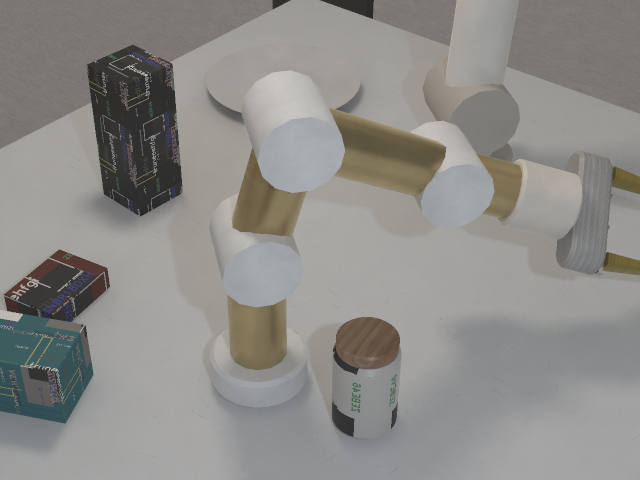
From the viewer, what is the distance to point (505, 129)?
1.310m

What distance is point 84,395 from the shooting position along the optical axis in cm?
106.8

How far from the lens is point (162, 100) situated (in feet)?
4.103

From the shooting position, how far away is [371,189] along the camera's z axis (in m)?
1.360

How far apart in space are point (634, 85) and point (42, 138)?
8.249 feet

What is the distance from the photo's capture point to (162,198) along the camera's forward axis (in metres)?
1.323

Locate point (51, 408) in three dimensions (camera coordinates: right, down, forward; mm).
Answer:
(-257, 161, 1028)

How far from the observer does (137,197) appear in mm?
1290

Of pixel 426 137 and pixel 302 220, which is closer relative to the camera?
pixel 426 137

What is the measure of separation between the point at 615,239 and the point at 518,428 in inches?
13.56

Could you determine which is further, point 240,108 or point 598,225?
point 240,108

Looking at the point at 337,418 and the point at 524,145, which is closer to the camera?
the point at 337,418

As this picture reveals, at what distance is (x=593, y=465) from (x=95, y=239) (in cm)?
62.3

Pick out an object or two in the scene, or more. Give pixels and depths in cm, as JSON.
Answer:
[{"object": "jar", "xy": [366, 377], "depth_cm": 97.0}]

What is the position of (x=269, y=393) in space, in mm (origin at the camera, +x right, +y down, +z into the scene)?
(-49, 149, 1043)

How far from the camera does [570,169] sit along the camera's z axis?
110.8 cm

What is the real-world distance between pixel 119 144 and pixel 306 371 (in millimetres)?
379

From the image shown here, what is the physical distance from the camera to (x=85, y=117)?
1.492 m
